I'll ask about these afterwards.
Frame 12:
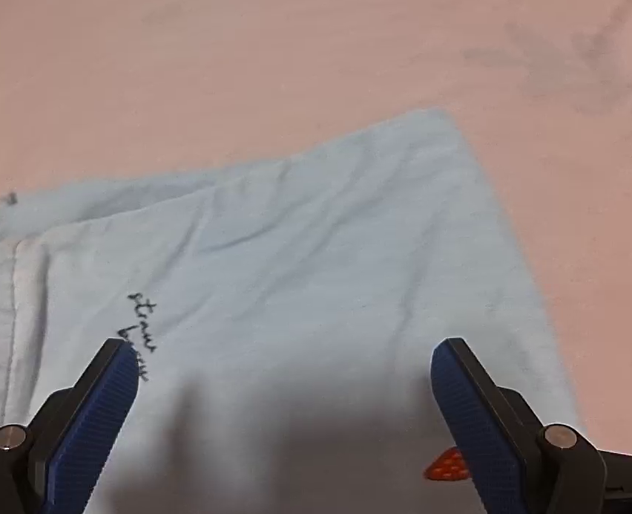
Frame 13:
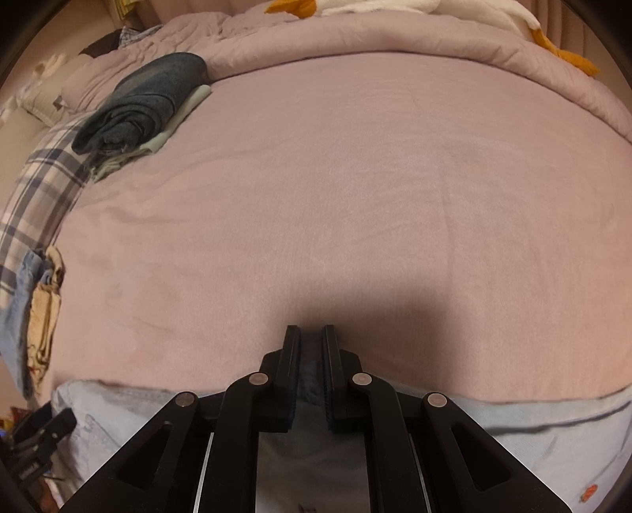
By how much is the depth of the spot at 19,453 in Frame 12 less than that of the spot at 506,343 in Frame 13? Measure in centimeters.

3.0 cm

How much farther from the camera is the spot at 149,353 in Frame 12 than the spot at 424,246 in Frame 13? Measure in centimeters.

5.0 cm

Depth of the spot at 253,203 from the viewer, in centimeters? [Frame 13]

roughly 16.7 cm

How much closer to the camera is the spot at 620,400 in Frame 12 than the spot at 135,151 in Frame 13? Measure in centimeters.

11.6 cm

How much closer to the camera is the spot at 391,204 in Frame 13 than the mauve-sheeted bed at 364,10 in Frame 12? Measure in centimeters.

13.5 cm

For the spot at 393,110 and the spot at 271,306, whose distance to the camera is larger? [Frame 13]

the spot at 393,110

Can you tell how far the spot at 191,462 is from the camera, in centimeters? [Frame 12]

roughly 15.5 cm

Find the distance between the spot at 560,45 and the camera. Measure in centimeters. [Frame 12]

roughly 24.5 cm

